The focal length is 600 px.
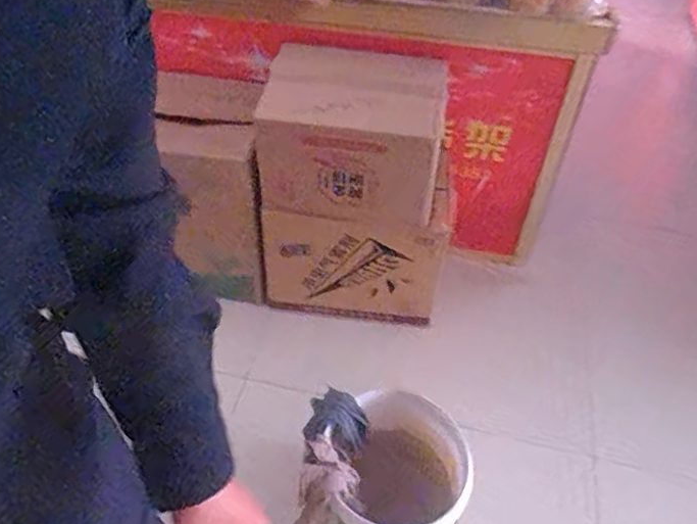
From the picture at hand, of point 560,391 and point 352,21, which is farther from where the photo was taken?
point 560,391

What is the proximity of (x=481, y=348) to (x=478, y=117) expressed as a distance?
64.3 centimetres

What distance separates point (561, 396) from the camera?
154.3 cm

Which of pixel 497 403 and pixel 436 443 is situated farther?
pixel 497 403

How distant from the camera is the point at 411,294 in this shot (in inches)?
57.56

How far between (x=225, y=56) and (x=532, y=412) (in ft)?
3.697

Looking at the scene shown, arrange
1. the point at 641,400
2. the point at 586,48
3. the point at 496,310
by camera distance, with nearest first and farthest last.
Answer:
the point at 586,48
the point at 641,400
the point at 496,310

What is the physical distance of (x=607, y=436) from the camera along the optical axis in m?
1.448

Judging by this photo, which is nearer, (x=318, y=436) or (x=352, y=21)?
(x=318, y=436)

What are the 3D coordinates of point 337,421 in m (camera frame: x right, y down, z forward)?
(-0.021, 0.287, 1.093)

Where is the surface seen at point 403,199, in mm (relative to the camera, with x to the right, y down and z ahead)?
(110, -126, 1214)

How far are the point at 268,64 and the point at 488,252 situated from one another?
2.601 feet

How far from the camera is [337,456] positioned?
41.09 inches

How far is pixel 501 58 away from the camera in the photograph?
1234 millimetres

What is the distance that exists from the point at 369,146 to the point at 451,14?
1.020 ft

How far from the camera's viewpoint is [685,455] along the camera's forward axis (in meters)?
1.412

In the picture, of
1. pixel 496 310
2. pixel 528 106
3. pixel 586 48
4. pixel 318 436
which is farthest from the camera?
pixel 496 310

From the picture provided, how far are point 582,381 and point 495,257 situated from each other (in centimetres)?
38.6

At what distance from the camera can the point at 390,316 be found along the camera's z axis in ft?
4.975

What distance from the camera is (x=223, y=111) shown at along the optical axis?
4.445ft

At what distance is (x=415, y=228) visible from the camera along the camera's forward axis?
125.9 centimetres

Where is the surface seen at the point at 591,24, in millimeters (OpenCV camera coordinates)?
(456, -448, 1141)

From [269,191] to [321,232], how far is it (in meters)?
0.146
